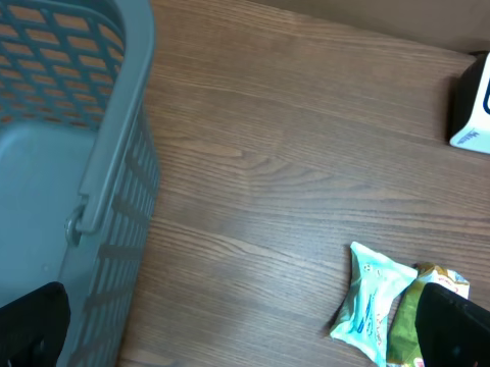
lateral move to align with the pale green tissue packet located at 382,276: 18 centimetres to the right.
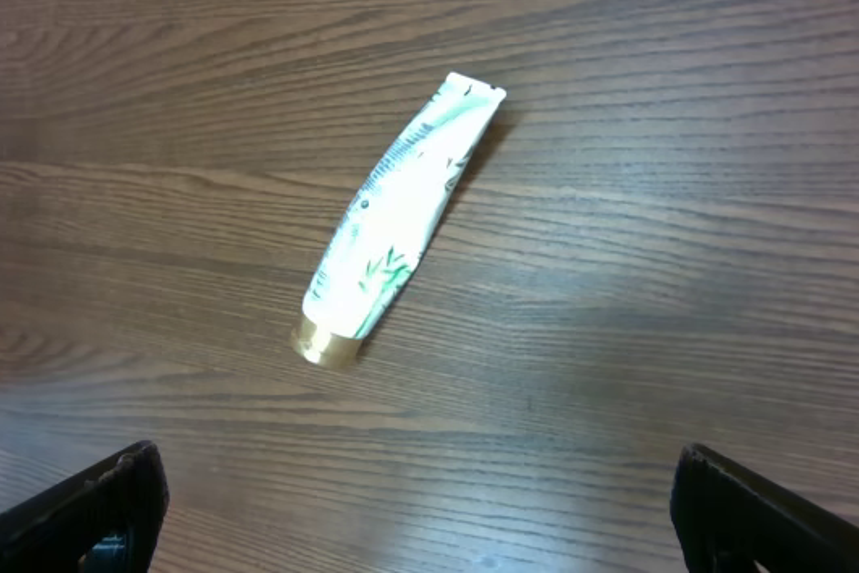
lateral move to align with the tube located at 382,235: 2 centimetres to the left.
